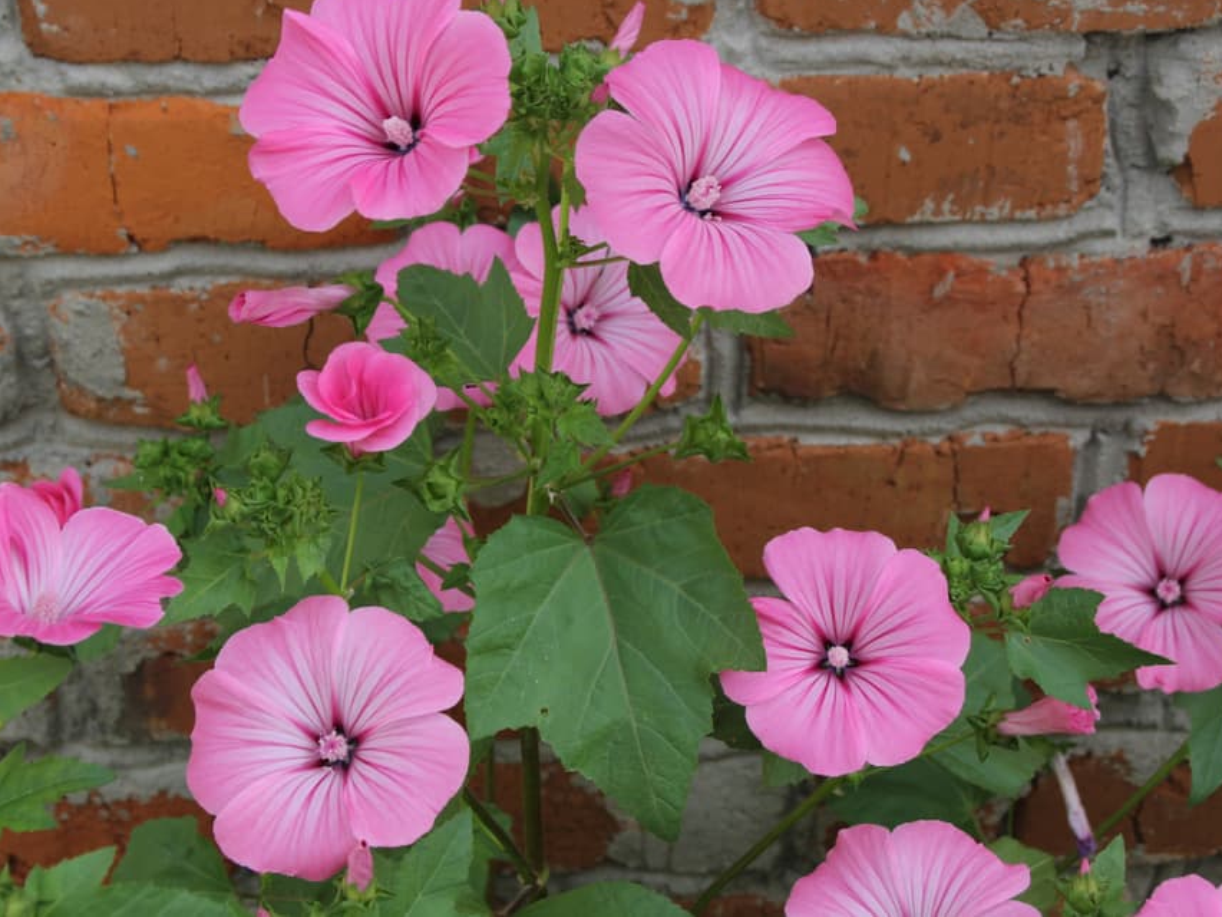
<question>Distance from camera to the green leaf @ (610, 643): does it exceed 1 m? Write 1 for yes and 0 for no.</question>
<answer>0</answer>
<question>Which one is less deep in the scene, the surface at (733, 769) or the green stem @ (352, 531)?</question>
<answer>the green stem @ (352, 531)</answer>
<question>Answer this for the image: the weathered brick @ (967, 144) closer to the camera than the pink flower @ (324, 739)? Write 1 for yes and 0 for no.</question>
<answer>0</answer>
